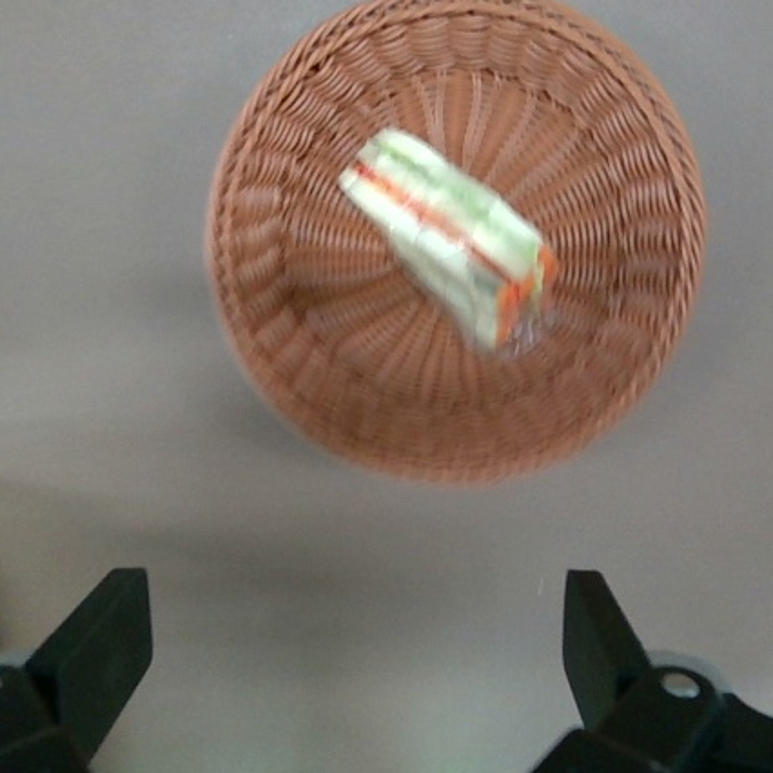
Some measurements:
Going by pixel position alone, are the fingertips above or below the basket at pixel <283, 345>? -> Below
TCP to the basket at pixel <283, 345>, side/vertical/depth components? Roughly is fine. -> 3 inches to the left, 0 inches up and 12 inches forward
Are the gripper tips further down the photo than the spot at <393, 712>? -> No
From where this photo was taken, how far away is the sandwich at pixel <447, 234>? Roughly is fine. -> Roughly 14 inches
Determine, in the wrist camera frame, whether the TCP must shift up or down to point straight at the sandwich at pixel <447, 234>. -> Up
